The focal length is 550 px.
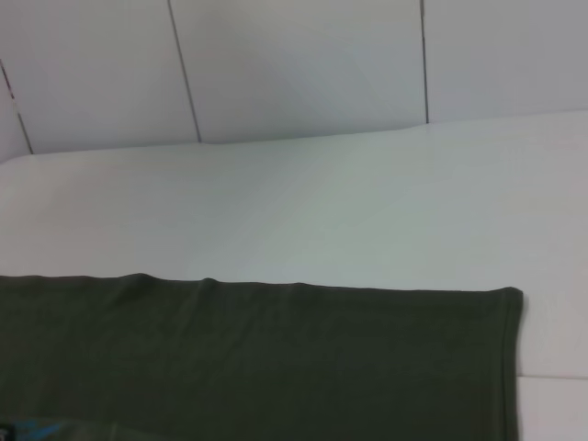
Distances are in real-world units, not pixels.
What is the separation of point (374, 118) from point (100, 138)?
0.509 meters

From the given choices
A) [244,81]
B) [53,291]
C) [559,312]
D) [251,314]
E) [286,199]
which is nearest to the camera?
[559,312]

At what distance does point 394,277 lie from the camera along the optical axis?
17.85 inches

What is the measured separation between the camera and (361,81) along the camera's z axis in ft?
2.724

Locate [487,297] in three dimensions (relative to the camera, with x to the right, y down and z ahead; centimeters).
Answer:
(13.6, 5.4, 40.7)

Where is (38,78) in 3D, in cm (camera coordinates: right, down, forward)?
(-47.4, -26.2, 102.0)

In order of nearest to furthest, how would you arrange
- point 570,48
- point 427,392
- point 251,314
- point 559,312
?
point 427,392
point 559,312
point 251,314
point 570,48

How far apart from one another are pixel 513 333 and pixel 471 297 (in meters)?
0.051

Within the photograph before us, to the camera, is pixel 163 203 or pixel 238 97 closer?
pixel 163 203

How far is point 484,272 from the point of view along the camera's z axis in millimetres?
442

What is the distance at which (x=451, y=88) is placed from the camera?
0.812 metres

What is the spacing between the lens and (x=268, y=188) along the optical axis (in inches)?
27.73

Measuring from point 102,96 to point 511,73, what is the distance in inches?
26.51

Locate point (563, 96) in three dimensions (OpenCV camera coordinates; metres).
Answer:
(0.370, -0.178, 0.788)

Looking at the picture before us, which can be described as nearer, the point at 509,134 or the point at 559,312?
the point at 559,312

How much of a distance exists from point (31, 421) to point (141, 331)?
0.102 meters

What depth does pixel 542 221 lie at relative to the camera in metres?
0.508

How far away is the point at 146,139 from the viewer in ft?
3.250

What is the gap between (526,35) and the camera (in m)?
0.756

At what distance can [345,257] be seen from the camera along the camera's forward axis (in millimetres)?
499

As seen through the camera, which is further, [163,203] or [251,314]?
[163,203]

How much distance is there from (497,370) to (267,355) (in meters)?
0.148

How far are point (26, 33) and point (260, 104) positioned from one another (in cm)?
45.2
